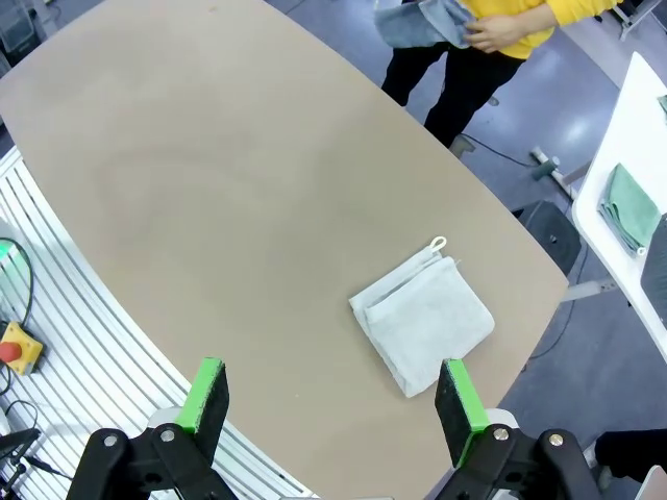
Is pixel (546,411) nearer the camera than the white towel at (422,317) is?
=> no
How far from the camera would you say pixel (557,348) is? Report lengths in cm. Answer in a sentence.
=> The camera is separated from pixel (557,348) by 161.0 centimeters.
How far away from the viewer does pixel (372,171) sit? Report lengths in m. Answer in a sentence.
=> The camera sees pixel (372,171) at a depth of 0.630 meters.
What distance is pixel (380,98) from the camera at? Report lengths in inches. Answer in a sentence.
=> The distance from the camera to pixel (380,98) is 26.6 inches.
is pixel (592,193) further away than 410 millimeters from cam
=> yes
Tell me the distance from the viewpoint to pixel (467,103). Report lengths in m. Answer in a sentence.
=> Looking through the camera, pixel (467,103) is about 1.147 meters away.
